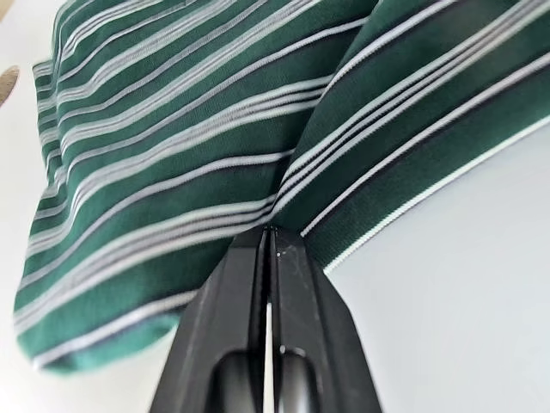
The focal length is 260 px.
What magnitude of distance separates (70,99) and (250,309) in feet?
0.582

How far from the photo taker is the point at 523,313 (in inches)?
3.73

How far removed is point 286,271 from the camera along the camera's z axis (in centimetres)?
6.6

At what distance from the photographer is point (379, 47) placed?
0.324ft

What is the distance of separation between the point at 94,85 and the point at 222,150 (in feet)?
0.348

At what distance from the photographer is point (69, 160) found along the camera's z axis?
5.46 inches

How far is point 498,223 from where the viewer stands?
10.2 cm

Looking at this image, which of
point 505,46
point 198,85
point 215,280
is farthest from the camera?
point 198,85

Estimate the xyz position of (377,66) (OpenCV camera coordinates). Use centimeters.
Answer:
(3.8, -5.8, 9.8)

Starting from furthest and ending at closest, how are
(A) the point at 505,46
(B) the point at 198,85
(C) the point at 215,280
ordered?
(B) the point at 198,85 → (A) the point at 505,46 → (C) the point at 215,280

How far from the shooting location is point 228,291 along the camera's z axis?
0.062 m

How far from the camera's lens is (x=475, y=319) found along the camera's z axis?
0.324ft

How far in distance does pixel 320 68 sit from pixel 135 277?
0.109 m

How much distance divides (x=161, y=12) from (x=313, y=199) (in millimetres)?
148

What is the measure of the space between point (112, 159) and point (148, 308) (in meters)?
0.081

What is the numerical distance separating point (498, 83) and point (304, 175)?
0.073m

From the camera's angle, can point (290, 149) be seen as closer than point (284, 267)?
No

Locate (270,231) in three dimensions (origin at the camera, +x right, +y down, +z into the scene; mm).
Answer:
(-2, 4, 87)

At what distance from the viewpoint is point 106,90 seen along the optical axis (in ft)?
0.482

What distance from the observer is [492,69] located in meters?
0.089

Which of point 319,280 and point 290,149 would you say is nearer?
point 319,280

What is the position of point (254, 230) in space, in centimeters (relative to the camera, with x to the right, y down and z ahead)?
(-0.7, 0.3, 8.6)
